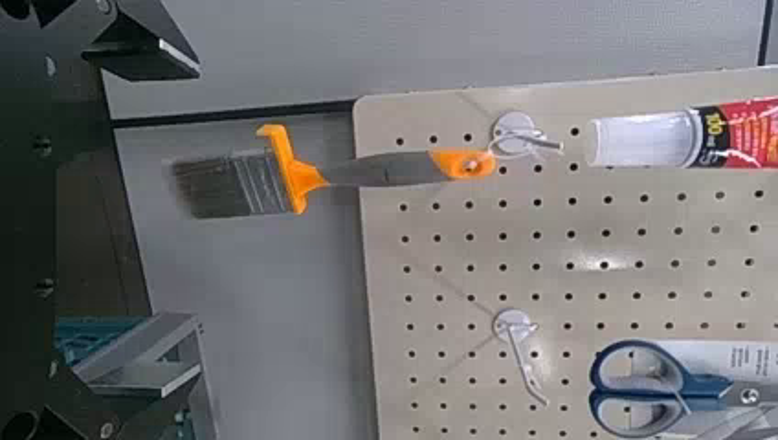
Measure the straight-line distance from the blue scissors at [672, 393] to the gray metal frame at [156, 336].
34.5 centimeters
